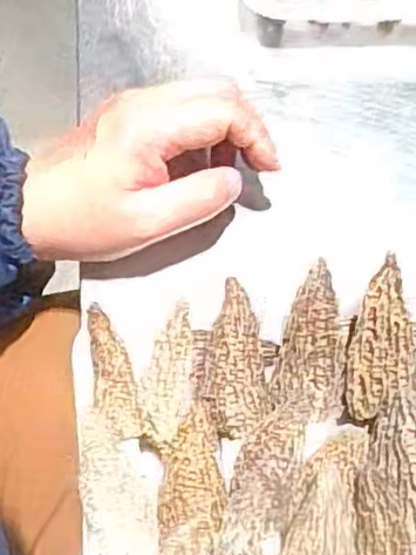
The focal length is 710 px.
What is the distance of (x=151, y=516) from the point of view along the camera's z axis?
11.67 inches

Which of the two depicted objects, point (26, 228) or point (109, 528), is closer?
point (109, 528)

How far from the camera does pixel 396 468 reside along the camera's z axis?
0.988ft

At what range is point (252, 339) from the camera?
33.5 cm

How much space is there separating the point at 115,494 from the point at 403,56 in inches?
13.43

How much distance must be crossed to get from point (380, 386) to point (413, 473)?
43mm

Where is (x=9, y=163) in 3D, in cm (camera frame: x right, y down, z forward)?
(-10.1, -5.7, 37.7)

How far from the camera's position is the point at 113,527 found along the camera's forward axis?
289 millimetres

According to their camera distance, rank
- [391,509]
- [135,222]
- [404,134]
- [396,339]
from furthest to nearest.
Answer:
1. [404,134]
2. [135,222]
3. [396,339]
4. [391,509]

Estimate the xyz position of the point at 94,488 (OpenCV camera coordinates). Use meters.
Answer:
(-0.047, 0.088, 0.288)

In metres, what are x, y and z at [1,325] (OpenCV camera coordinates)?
(-0.111, 0.027, 0.387)

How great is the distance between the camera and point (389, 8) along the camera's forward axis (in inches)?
18.48

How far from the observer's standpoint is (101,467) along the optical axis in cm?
29.0

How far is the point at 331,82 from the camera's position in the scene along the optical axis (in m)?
0.464

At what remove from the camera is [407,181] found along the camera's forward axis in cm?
43.5

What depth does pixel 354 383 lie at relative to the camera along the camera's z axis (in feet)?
1.074

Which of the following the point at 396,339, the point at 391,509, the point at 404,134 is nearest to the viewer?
the point at 391,509

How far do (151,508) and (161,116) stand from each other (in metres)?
0.182

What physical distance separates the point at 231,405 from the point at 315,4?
0.883 feet

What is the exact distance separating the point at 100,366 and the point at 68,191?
3.69 inches

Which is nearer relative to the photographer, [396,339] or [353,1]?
[396,339]

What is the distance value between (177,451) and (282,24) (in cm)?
29.7

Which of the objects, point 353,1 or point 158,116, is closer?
point 158,116
